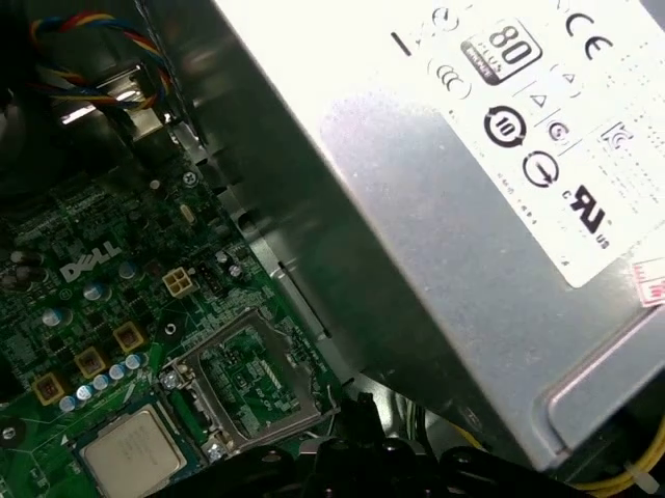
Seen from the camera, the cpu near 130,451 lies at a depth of 16.8 cm.
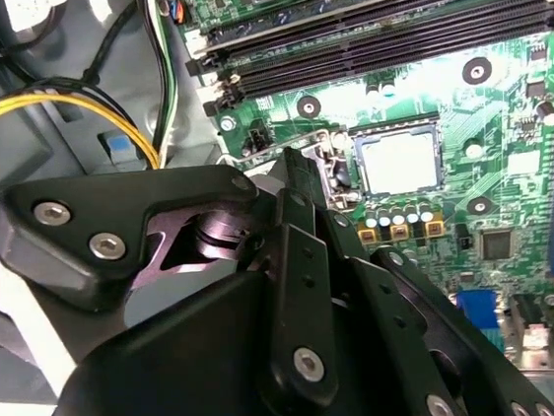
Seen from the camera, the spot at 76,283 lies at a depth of 6.6 cm.
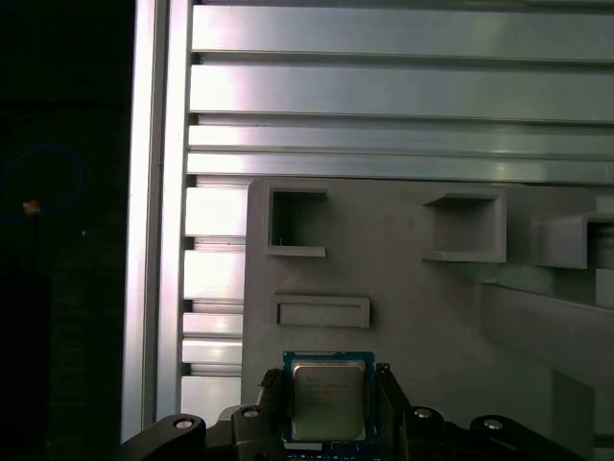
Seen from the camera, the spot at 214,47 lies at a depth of 24.5 cm.
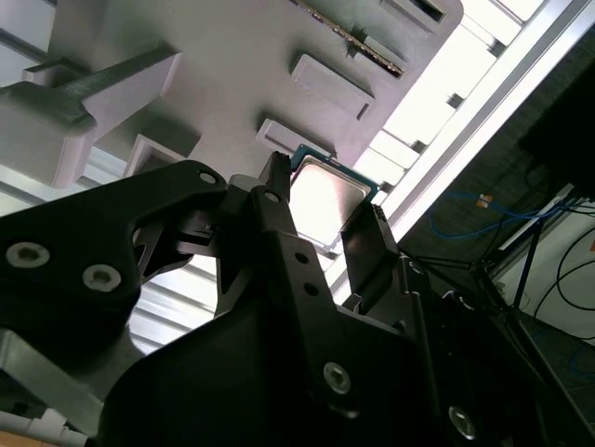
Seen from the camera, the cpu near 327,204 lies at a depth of 15.3 cm.
